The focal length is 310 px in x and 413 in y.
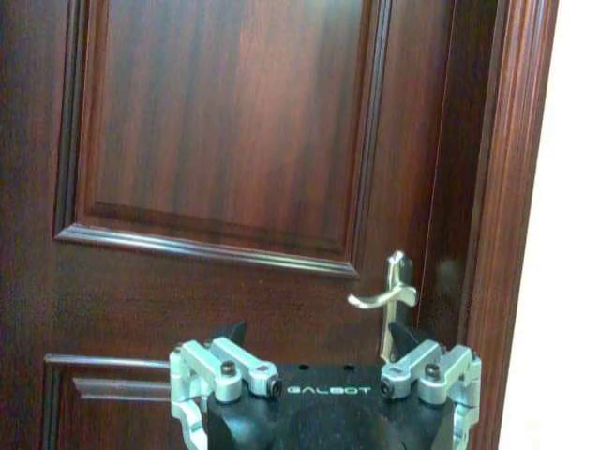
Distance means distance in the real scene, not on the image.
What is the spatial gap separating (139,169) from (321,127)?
27.0 centimetres

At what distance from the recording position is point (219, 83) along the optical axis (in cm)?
44.6

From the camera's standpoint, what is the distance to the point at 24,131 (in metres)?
0.40

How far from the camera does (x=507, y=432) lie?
462 millimetres

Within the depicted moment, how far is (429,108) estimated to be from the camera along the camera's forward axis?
514mm

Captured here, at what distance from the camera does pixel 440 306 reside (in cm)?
47.6

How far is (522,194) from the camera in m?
0.42

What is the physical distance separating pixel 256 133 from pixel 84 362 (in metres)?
0.34

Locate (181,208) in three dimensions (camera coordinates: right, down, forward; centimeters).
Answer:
(-18.0, -1.9, 44.3)

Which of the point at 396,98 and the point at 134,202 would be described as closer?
the point at 134,202

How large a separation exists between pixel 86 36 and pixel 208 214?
237mm

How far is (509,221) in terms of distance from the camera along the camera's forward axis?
0.42 m

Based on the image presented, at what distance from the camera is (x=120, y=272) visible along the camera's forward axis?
1.402ft

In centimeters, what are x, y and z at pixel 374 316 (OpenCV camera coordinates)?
(11.5, 11.2, 50.7)

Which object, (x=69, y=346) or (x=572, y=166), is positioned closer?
(x=69, y=346)

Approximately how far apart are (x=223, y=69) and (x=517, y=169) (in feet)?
1.40

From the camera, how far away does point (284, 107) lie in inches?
18.34

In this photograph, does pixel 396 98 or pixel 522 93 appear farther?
pixel 396 98

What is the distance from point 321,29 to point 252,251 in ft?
0.91

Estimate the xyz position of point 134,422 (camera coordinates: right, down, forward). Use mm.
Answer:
(-250, 215, 441)

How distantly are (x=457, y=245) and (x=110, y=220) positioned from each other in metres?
0.50
